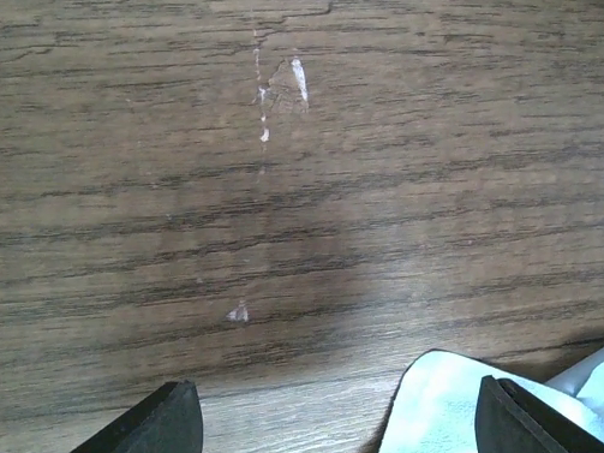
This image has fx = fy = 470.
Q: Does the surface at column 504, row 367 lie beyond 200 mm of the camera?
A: No
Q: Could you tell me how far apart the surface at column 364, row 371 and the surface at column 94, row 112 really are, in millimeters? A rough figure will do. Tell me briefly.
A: They're about 98 mm apart.
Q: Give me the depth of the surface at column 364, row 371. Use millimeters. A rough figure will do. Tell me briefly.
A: 133 mm.
